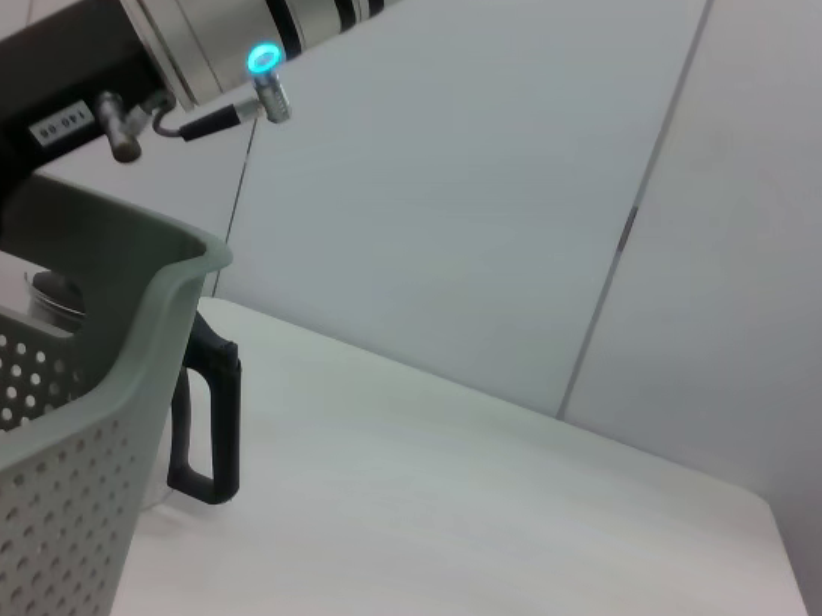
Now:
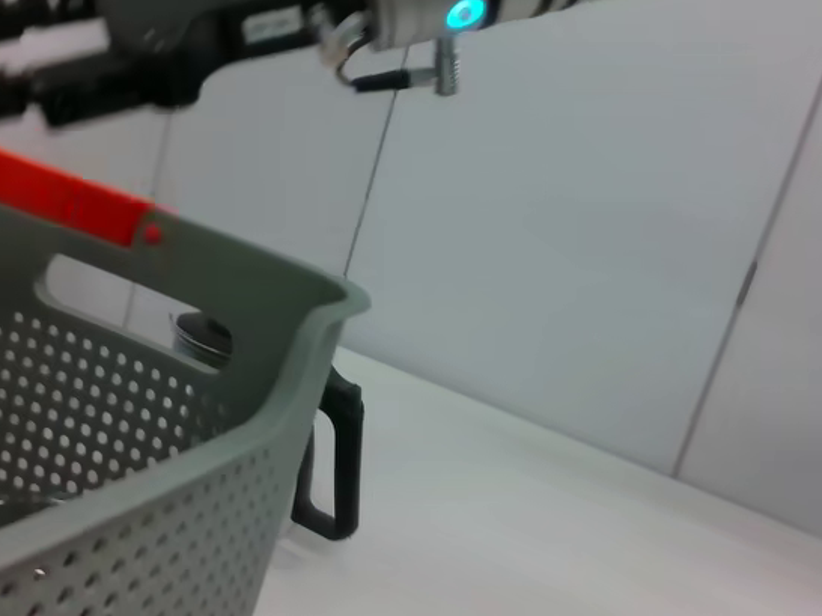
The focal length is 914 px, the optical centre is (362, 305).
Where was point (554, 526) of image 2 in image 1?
[442, 475]
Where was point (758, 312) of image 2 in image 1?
[636, 256]
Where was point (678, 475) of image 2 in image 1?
[562, 415]
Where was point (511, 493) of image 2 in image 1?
[399, 444]
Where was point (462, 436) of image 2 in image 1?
[351, 388]
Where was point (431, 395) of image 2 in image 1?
[320, 348]
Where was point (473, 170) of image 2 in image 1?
[357, 117]
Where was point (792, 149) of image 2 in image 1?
[668, 93]
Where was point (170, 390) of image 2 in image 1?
[19, 358]
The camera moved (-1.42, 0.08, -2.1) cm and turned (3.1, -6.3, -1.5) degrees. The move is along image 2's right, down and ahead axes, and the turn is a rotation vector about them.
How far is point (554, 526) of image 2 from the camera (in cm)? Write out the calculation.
In image 1: (442, 475)
Lens distortion: small
With the camera's turn undone = (442, 475) rotated by (-3.1, 6.3, 1.5) degrees = (541, 533)
Parallax in x = 541 - 554 = -13 px
Pixels from centre = 541 - 362 = 179 px
Depth = (focal length × move right - pixels from centre × move ahead) / parallax = (914 × (-1.42) - 179 × (-2.1)) / (-13) = (-1297.88 - (-375.9)) / (-13) = -921.98 / (-13) = 70.9 cm
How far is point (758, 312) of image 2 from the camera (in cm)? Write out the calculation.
In image 1: (636, 256)
Lens distortion: small
With the camera's turn undone = (636, 256) rotated by (-3.1, 6.3, 1.5) degrees = (750, 313)
Parallax in x = 750 - 758 = -8 px, too small to triangulate
Depth ≈ 86.2 cm
